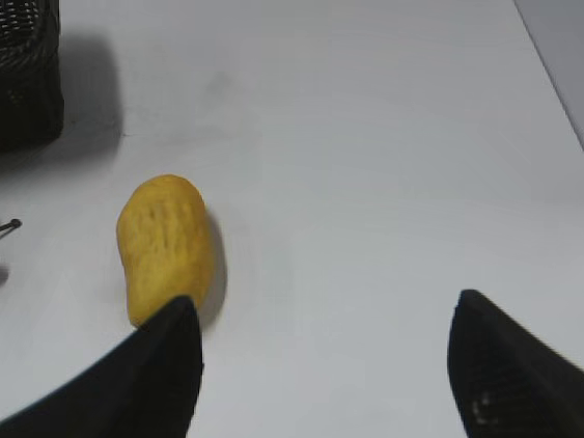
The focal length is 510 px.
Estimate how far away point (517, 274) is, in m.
0.38
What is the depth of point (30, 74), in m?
0.37
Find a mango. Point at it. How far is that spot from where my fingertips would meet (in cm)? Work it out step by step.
Where the fingertips would meet: at (329, 337), depth ~ 12.1 cm
Mango: at (164, 248), depth ~ 32.9 cm
Ahead = object depth - fingertip depth = 32.9 - 12.1 = 20.8 cm
Right of the fingertips ~ -10.8 cm
Down from the fingertips ~ -1.4 cm
Total distance = sqrt(ahead**2 + right**2 + down**2) = sqrt(20.8**2 + (-10.8)**2 + (-1.4)**2) = 23.5 cm
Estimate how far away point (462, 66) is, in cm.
52.4
